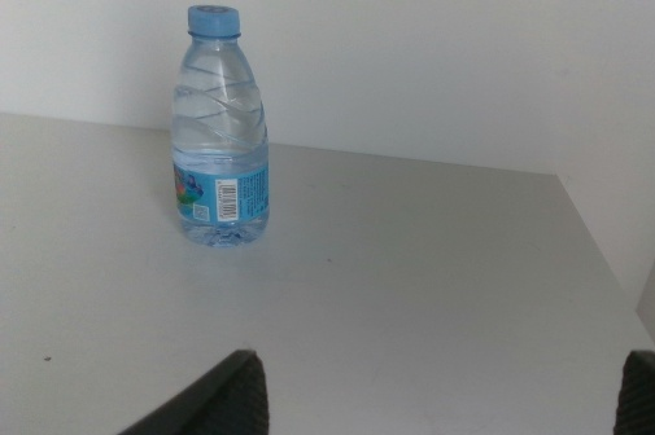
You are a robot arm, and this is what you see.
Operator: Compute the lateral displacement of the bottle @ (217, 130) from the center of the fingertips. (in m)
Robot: Left: 0.142 m
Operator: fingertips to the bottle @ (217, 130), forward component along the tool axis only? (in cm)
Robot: Approx. 30.0 cm
